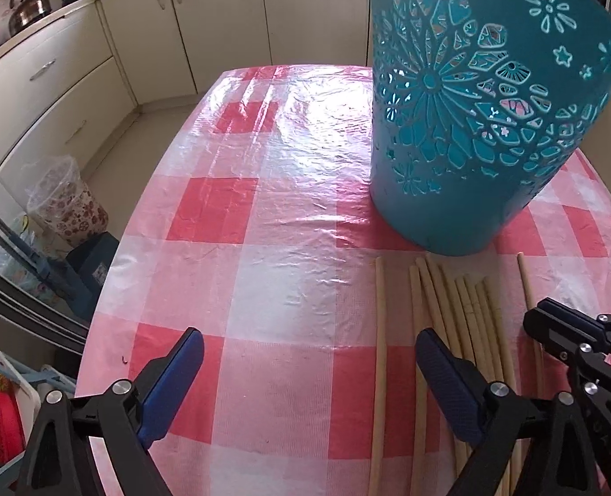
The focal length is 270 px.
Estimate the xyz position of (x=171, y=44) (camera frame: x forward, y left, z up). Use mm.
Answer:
(852, 594, 907)

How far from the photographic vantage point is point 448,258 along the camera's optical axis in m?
0.158

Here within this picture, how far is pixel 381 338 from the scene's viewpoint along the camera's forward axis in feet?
0.441

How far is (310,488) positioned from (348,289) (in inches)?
4.36

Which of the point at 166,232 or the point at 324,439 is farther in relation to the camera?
the point at 166,232

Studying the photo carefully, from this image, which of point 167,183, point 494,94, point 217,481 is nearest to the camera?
point 494,94

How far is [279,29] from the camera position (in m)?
0.819

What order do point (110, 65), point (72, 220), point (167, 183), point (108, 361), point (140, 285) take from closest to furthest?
1. point (108, 361)
2. point (140, 285)
3. point (167, 183)
4. point (72, 220)
5. point (110, 65)

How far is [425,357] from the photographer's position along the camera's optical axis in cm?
9.7

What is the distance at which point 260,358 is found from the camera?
0.131 meters

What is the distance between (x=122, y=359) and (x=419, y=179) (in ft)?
0.629

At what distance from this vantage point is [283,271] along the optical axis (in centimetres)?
15.8

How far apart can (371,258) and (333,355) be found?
6.2 centimetres

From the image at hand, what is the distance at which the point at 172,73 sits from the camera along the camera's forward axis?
3.238 feet

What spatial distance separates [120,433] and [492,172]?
0.155 meters

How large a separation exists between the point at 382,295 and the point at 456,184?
72 mm

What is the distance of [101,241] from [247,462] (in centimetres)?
92.1

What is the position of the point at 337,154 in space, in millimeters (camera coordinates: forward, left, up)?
(209, -25, 75)

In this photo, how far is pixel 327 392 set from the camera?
0.121 metres

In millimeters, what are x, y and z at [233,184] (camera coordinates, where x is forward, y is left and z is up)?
(195, 54, 47)

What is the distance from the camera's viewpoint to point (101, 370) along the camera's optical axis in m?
0.119

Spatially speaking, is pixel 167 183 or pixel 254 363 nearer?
pixel 254 363
